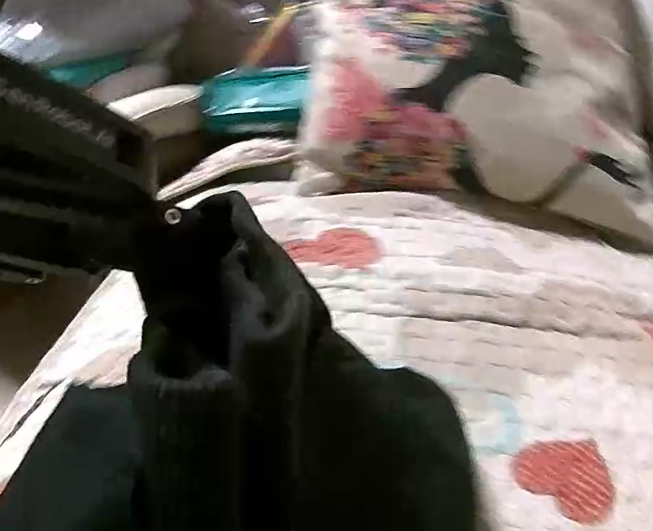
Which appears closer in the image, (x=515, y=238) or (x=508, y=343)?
(x=508, y=343)

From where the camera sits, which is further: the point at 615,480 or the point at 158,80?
the point at 158,80

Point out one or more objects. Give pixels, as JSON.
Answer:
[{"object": "black pants", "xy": [372, 459]}]

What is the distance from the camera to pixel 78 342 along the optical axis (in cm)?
33.4

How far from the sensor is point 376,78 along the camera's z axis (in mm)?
464

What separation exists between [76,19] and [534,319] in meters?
0.735

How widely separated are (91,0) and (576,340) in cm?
80.0

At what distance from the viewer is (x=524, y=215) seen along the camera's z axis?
0.456 meters

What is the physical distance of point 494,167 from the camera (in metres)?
0.440

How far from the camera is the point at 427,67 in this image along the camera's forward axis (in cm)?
44.7

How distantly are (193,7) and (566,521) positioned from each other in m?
0.922

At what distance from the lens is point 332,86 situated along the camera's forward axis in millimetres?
488

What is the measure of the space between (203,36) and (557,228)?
68.2 centimetres

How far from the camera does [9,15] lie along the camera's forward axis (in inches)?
23.22

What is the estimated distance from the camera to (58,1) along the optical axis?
636 millimetres

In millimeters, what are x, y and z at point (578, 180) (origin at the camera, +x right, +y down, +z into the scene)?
(232, -90, 415)

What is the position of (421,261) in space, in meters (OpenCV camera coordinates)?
(0.076, -0.006, 0.398)

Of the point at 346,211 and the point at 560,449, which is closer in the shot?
the point at 560,449
